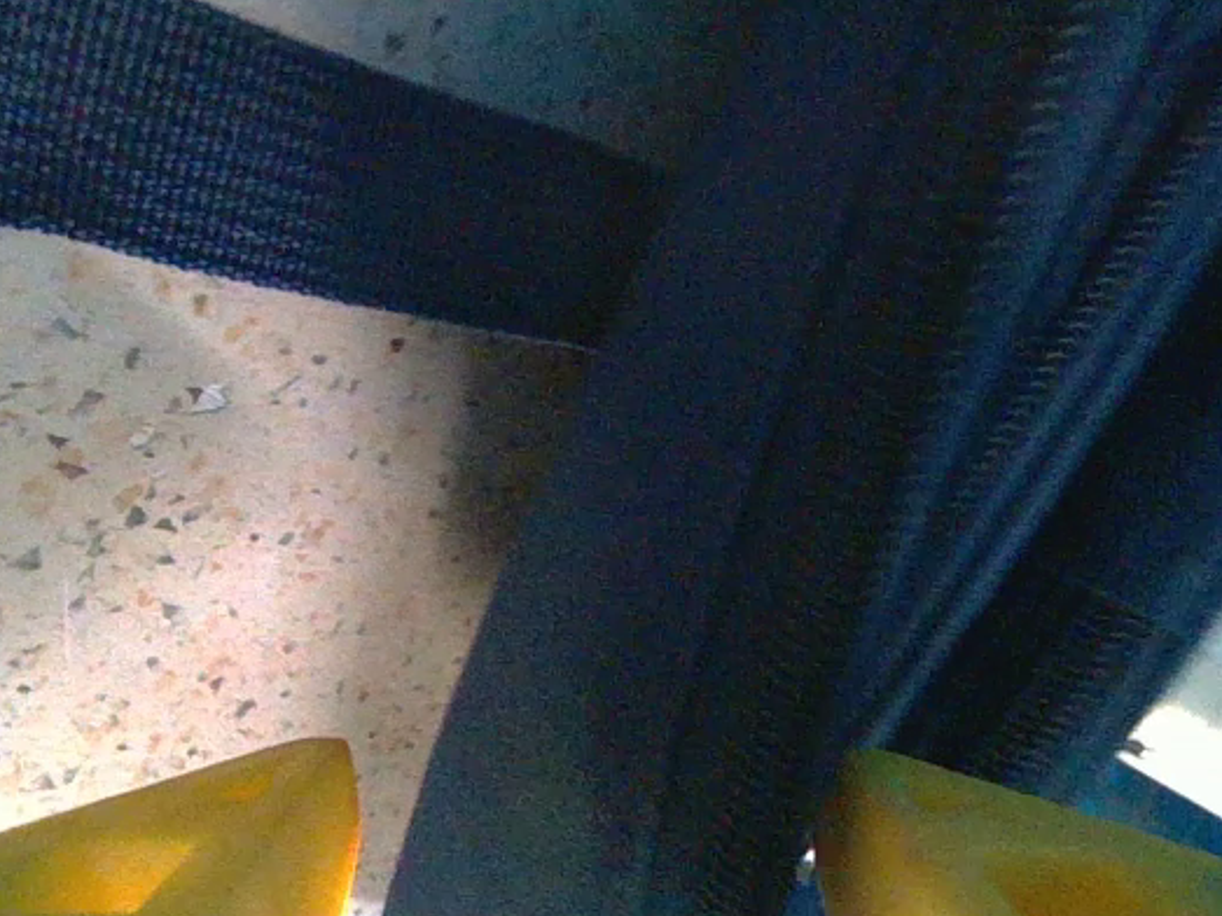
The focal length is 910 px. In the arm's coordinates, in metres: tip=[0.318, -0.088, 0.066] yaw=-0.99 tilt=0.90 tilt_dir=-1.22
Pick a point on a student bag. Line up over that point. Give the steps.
Student bag: pixel (947, 368)
Where the gripper would land: (584, 793)
Error right in the image: about 0.024 m
Error up in the image: about 0.046 m
Image right, in the arm's axes = (cos(yaw), sin(yaw)) = (cos(-0.99), sin(-0.99)) = (0.549, -0.836)
Image up, in the arm's axes = (-sin(yaw), cos(yaw)) = (0.836, 0.549)
Move = error right * image right + error up * image up = 0.024 * (0.549, -0.836) + 0.046 * (0.836, 0.549) = (0.052, 0.005) m
New position = tip + move = (0.318, -0.088) + (0.052, 0.005) = (0.370, -0.083) m
Distance to move = sqrt(0.052^2 + 0.005^2) = 0.052 m
Lined up before the move (within 0.02 m)? 0.052 >= 0.02, so no
